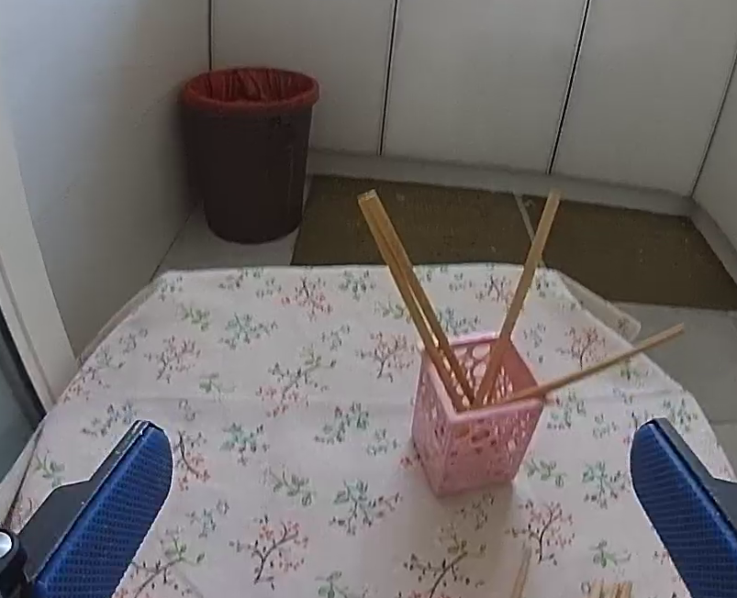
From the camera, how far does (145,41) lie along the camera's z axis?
81.2 centimetres

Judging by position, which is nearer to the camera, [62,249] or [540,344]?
[540,344]

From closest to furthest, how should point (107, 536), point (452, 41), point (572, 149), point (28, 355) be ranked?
point (107, 536)
point (28, 355)
point (452, 41)
point (572, 149)

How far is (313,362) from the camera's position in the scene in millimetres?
519

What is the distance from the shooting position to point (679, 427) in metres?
0.474

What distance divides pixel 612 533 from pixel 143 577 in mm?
351

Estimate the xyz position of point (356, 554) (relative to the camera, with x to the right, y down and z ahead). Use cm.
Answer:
(-1.0, 18.2, 37.5)

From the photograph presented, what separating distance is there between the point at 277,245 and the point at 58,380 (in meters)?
0.680

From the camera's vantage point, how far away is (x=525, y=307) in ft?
1.937

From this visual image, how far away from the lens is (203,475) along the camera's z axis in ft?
1.366

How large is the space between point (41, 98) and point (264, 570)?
0.562 metres

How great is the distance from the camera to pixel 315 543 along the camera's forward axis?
38.0 cm

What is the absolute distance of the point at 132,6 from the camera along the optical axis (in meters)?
0.732

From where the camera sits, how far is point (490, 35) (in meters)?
1.081

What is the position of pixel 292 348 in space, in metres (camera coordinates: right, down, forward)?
(-0.072, 0.046, 0.531)

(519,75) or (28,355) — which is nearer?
(28,355)

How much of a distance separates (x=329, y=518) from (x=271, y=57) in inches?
40.58

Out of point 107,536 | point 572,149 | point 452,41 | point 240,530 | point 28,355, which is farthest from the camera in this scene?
point 572,149

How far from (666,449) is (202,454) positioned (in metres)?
0.400

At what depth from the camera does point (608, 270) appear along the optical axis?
1.140 meters

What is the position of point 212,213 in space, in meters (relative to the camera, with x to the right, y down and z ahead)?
(-0.314, -0.169, 1.100)

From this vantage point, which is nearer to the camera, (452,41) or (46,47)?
(46,47)

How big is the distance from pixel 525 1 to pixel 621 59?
258mm
